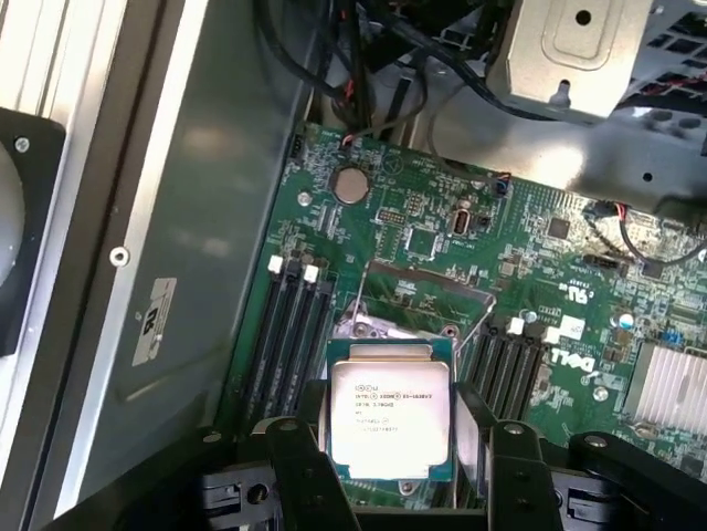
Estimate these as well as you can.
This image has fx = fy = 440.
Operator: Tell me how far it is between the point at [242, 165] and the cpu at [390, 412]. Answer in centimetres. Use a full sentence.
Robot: The straight-line distance between the point at [242, 165] and the cpu at [390, 412] is 12.2 cm.
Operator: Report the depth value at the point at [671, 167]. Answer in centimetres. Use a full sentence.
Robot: The image puts the point at [671, 167] at a depth of 25.8 cm.
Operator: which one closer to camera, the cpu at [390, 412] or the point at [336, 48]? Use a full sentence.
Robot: Of the cpu at [390, 412] and the point at [336, 48], the camera is closer to the cpu at [390, 412].
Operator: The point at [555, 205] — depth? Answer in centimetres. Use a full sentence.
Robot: The point at [555, 205] sits 24.8 cm from the camera.
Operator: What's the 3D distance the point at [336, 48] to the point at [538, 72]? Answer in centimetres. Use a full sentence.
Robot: Going straight from the point at [336, 48] to the point at [538, 72] covers 14.2 cm.
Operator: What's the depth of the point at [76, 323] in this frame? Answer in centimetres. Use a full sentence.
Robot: Judging by eye, the point at [76, 323] is 10.3 cm from the camera.
